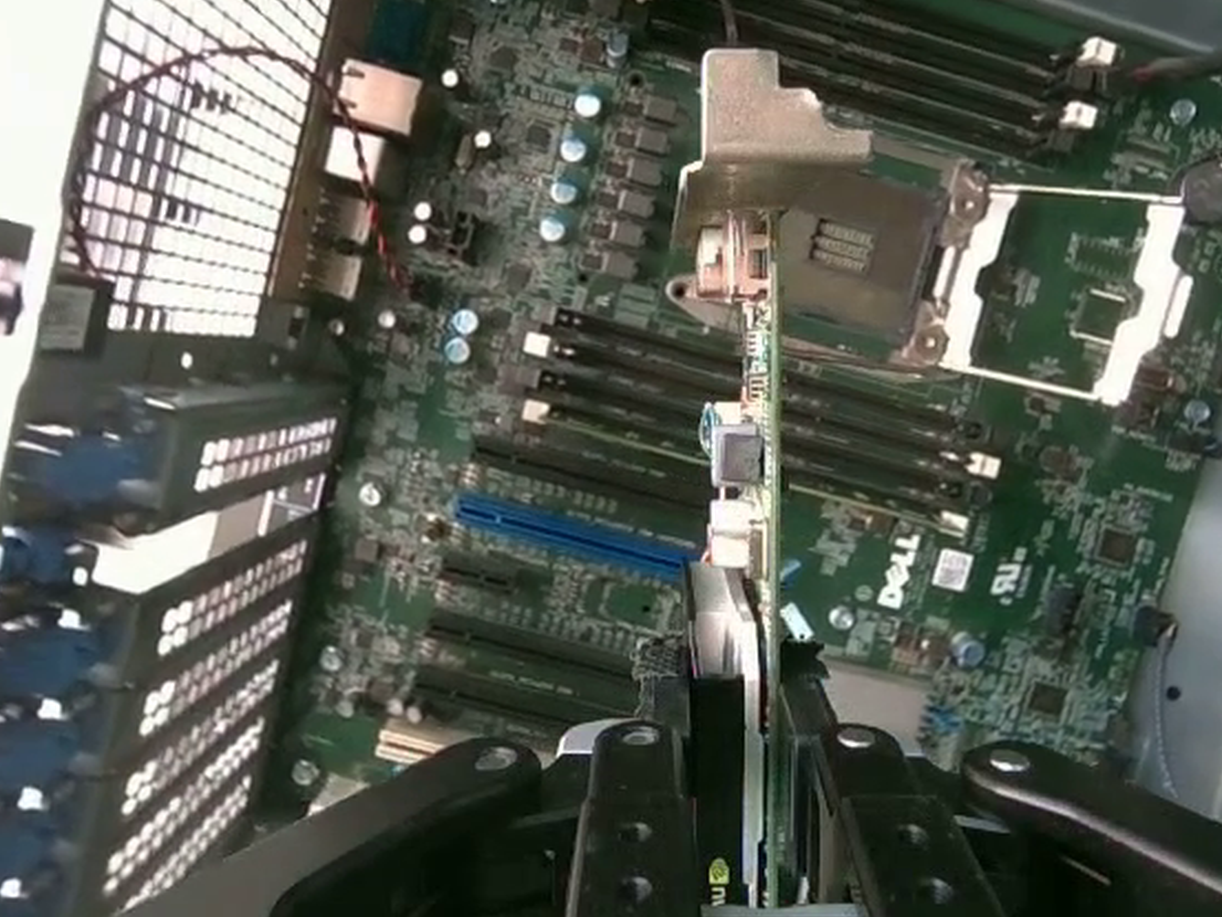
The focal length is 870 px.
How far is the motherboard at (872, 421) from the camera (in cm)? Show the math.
Physical size ≈ 29.8 cm
Endpoints: (332, 317), (1196, 484)
Size in the image = √((1196 - 332)² + (484 - 317)²) = 880 px
Distance = focal length × physical size / size in the image = 870 × 29.8 / 880 = 29.5 cm
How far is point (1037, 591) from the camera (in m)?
0.301
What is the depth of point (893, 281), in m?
0.288
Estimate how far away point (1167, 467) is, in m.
0.299
